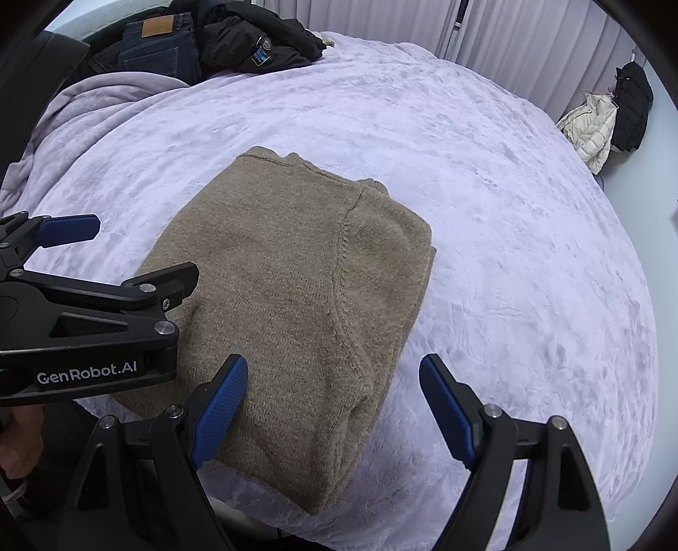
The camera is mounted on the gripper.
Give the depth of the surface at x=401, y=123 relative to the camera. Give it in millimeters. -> 377 millimeters
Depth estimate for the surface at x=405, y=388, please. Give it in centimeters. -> 17.1 centimeters
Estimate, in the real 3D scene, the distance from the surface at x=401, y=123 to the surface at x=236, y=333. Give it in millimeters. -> 429 millimeters
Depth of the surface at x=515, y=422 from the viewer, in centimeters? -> 6.2 centimeters
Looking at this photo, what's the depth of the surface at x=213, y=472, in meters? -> 0.132 meters
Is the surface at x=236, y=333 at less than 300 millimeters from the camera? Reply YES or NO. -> YES
